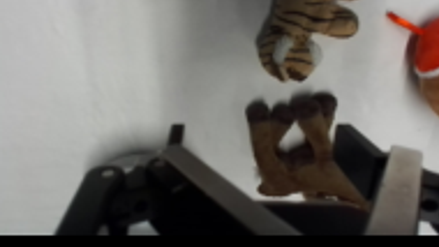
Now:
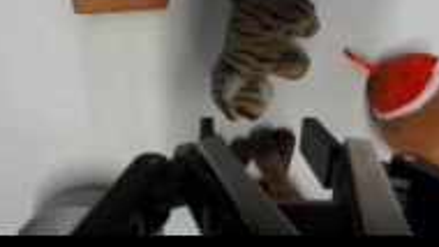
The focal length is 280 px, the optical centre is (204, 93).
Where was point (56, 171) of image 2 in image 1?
[105, 138]
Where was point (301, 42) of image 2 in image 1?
[347, 4]
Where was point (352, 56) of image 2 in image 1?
[395, 17]
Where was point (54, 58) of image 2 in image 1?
[104, 28]
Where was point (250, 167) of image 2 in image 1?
[292, 129]
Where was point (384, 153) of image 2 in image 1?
[421, 114]
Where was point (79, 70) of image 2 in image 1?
[129, 39]
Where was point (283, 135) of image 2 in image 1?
[324, 97]
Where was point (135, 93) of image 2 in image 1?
[181, 60]
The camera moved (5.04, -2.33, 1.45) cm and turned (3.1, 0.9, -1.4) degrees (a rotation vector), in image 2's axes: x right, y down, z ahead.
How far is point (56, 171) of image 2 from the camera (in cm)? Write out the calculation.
Same point in image 1: (105, 138)
Lens distortion: small
Corrected for the turn = (105, 138) rotated by (-3.1, -0.9, 1.4) degrees = (98, 151)
Disparity in x = 98 − 56 = 42 px
Pixels from centre = 98 − 204 = -106 px
Depth = (focal length × move right − pixels from centre × move ahead) / disparity = (280 × 5.04 − (-106) × 1.45) / 42 = (1411.2 − (-153.7)) / 42 = 1564.9 / 42 = 37.3 cm
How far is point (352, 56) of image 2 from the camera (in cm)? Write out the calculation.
Same point in image 1: (395, 17)
Lens distortion: small
Corrected for the turn = (395, 17) rotated by (-3.1, -0.9, 1.4) degrees = (388, 38)
Disparity in x = 388 − 352 = 36 px
Pixels from centre = 388 − 204 = 184 px
Depth = (focal length × move right − pixels from centre × move ahead) / disparity = (280 × 5.04 − 184 × 1.45) / 36 = (1411.2 − 266.8) / 36 = 1144.4 / 36 = 31.8 cm
